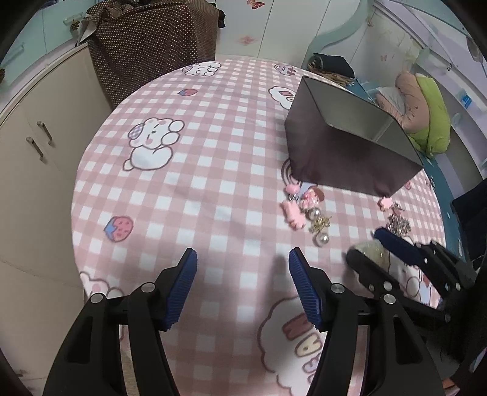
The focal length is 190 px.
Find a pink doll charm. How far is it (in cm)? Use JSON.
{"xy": [313, 197], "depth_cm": 16.2}
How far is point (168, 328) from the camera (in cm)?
6.0
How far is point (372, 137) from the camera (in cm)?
22.1
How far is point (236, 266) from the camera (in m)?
0.129
